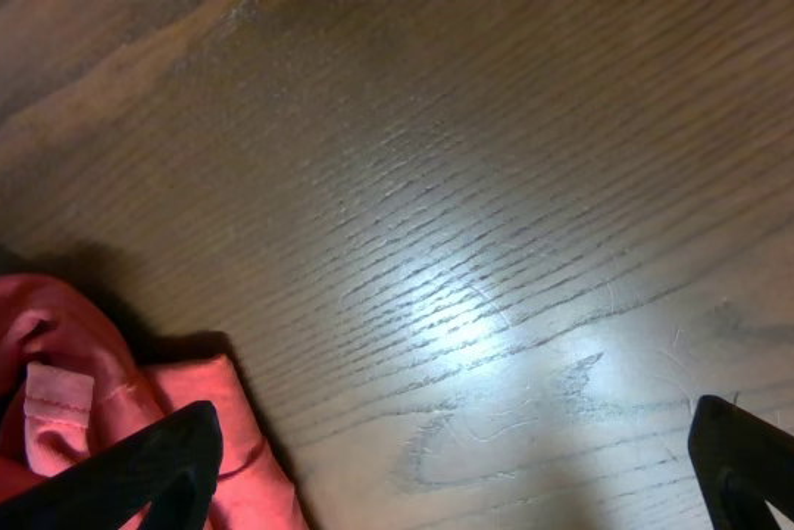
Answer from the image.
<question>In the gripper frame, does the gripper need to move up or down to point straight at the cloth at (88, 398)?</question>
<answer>down</answer>
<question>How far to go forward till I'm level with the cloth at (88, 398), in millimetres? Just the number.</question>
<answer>81</answer>
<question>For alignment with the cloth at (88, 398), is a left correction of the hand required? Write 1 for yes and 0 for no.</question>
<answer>1</answer>
